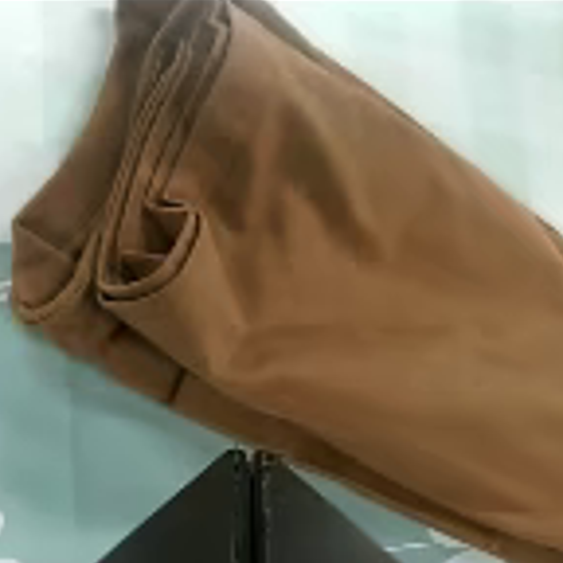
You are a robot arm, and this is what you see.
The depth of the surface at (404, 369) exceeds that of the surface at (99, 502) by 54 millimeters.
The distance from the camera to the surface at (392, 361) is 408 millimeters.
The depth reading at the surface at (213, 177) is 381 millimeters.
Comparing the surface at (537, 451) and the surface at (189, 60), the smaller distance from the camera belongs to the surface at (189, 60).
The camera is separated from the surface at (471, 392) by 425 millimeters.
